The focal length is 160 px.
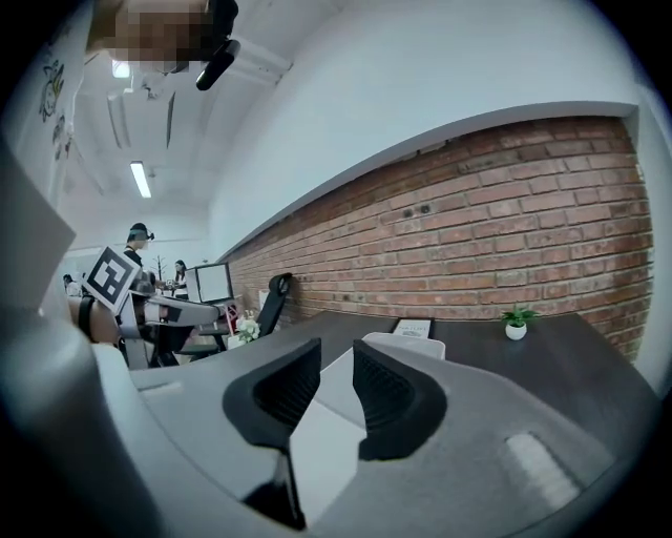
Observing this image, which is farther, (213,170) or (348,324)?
(213,170)

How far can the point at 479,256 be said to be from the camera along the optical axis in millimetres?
428

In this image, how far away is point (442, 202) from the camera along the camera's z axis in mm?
490

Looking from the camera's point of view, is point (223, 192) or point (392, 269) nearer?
point (392, 269)

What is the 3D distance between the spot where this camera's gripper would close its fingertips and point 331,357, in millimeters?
412

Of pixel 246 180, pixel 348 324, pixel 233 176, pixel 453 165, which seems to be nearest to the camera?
pixel 453 165

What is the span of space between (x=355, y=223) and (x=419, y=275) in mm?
372

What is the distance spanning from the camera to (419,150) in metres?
0.50

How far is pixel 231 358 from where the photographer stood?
0.46 m

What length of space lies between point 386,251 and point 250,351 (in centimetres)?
67.4

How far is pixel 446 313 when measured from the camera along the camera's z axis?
510 millimetres

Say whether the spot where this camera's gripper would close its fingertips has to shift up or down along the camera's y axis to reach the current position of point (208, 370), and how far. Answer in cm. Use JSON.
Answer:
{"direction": "down", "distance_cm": 29.9}

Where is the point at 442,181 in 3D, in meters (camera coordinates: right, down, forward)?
(0.386, -0.292, 0.477)

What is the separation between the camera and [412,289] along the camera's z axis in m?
0.60

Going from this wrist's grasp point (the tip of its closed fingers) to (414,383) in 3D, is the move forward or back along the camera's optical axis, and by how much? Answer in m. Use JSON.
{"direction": "back", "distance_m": 0.052}

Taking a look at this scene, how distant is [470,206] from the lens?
0.43m

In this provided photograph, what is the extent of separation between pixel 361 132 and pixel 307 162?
32.9 centimetres

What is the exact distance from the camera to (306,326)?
0.72 meters

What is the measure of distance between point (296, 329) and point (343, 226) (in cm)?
54.8

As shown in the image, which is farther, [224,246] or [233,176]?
[224,246]

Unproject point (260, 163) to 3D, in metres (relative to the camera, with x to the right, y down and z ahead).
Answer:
(-0.595, -0.783, 1.081)

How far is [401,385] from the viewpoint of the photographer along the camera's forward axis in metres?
0.06

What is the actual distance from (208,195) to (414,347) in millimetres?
4199

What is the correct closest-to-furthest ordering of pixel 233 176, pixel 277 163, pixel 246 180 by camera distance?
pixel 277 163 → pixel 246 180 → pixel 233 176

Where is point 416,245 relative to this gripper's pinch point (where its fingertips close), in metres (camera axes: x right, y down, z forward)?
(0.316, -0.116, 0.464)

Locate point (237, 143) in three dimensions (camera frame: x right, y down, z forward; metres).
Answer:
(-1.215, -1.469, 1.518)

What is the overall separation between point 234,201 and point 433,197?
185.7 cm
